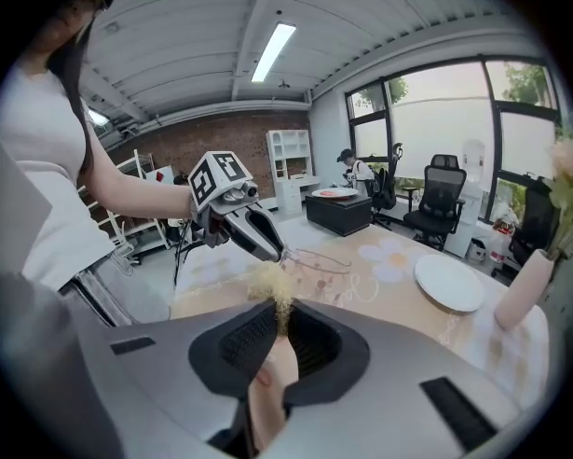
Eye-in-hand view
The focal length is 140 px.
- nearer the camera, the spot at pixel [258, 133] or the spot at pixel [184, 310]: the spot at pixel [184, 310]
- camera-to-spot at pixel [307, 322] distance: 0.08 m
- the spot at pixel [251, 145] vs the spot at pixel [396, 150] nearer: the spot at pixel [396, 150]
